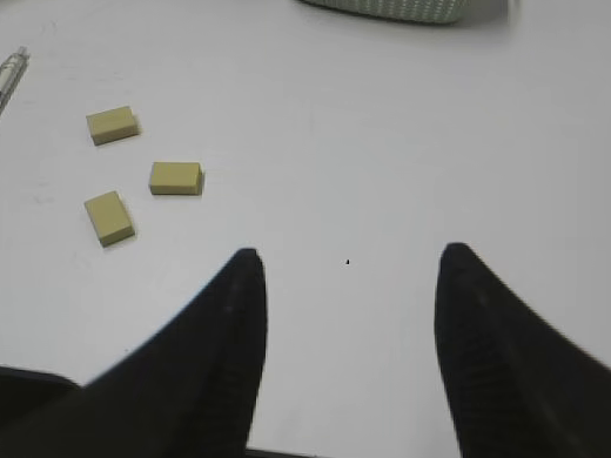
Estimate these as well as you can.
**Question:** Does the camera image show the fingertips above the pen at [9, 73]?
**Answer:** no

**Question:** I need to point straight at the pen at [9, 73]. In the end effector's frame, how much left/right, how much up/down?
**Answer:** left: 0.254 metres and down: 0.040 metres

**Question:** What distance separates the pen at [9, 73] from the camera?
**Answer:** 0.437 metres

